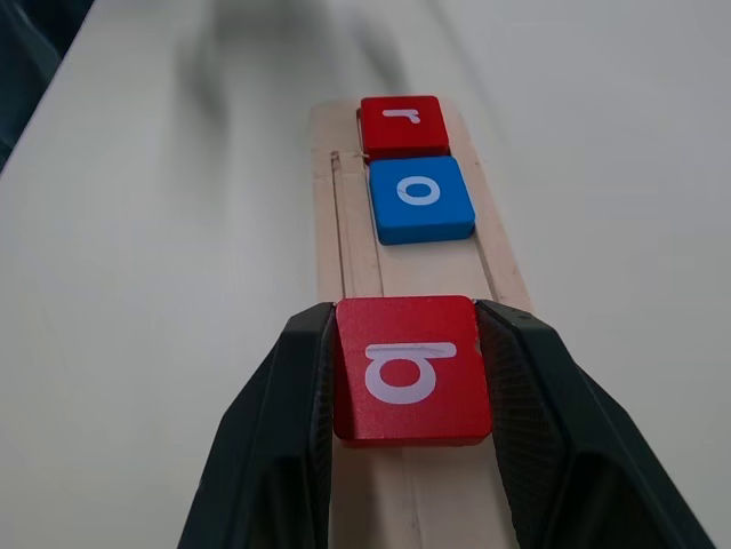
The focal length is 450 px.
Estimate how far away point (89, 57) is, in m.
0.21
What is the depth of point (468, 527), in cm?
9.6
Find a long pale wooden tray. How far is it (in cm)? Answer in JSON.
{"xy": [430, 498], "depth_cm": 10.0}
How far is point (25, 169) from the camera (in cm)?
16.8
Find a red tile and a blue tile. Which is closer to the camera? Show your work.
Red tile: at (409, 368), depth ≈ 9.1 cm
Blue tile: at (423, 205), depth ≈ 13.6 cm
Compare the depths: 9.1 < 13.6
Closer: red tile
